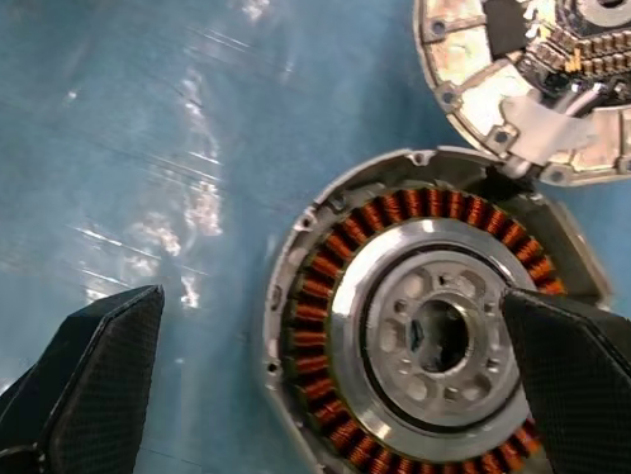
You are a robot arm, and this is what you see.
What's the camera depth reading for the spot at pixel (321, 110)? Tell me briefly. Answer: Looks like 16.6 centimeters.
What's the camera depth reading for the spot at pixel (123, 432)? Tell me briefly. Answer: Looks like 7.6 centimeters.
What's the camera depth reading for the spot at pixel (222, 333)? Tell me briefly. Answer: Looks like 14.0 centimeters.
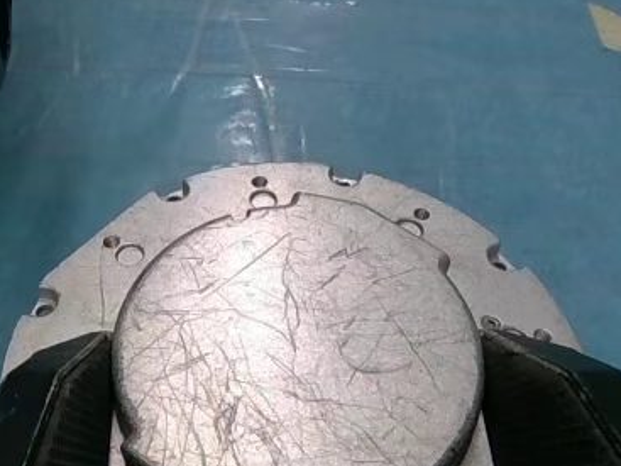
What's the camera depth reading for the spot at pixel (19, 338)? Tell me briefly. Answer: Looks like 10.1 centimeters.
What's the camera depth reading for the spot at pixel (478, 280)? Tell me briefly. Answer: Looks like 11.6 centimeters.
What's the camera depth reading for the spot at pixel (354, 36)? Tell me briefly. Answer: Looks like 25.3 centimeters.
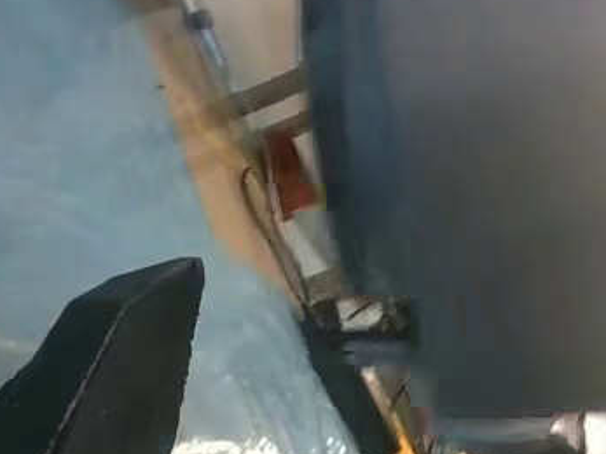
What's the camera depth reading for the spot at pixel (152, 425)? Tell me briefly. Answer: Looks like 8.4 centimeters.
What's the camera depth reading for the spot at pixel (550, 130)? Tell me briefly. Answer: Looks like 7.4 centimeters.
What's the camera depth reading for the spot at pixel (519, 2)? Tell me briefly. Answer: Looks like 7.4 centimeters.
